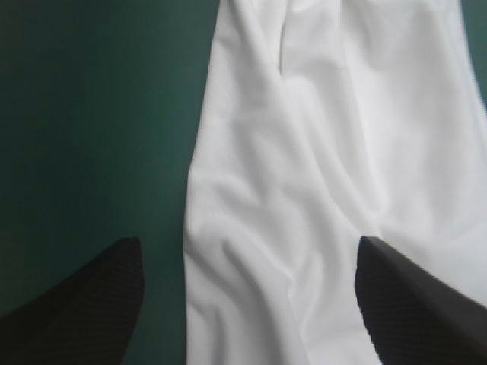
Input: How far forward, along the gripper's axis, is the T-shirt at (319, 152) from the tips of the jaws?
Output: 121mm
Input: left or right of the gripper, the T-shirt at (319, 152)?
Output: right
